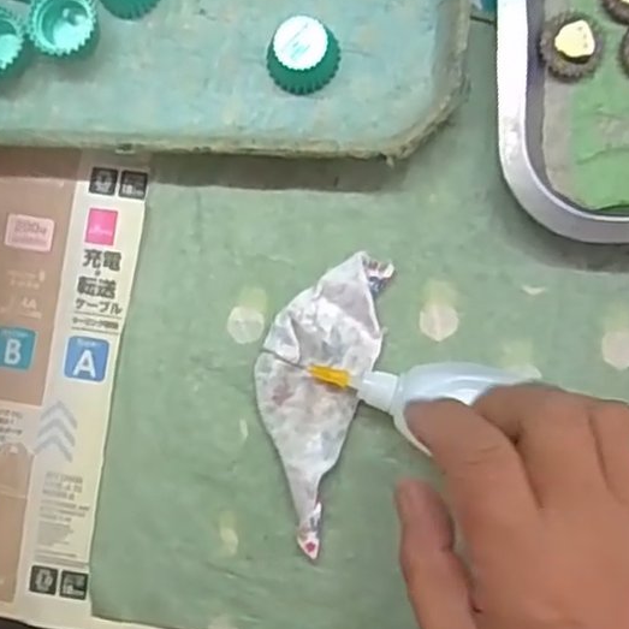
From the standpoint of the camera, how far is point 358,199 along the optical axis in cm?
37.1

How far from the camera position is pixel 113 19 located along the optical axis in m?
0.378

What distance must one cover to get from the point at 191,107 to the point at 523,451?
0.216 m

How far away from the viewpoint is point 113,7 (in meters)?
0.377

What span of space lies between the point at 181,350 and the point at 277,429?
0.058 metres

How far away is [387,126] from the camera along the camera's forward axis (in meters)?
0.362

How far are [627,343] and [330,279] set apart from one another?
0.135 metres

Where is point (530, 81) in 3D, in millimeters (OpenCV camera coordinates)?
(94, -101, 354)

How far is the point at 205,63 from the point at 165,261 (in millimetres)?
94

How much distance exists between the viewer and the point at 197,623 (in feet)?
1.198

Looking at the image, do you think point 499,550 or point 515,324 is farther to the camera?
point 515,324

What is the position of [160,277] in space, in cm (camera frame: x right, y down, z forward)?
(-7.2, -1.7, 37.2)

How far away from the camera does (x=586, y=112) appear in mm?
366

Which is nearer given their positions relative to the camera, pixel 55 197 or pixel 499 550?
pixel 499 550

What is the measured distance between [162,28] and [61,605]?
0.274 meters

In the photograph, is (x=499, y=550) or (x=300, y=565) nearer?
(x=499, y=550)

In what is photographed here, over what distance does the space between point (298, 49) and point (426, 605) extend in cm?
23.5

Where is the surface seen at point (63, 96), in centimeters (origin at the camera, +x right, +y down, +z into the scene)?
(-11.8, -10.2, 37.7)

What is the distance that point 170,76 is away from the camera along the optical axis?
374 mm

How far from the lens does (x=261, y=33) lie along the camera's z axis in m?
0.373

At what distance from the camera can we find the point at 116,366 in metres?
0.370
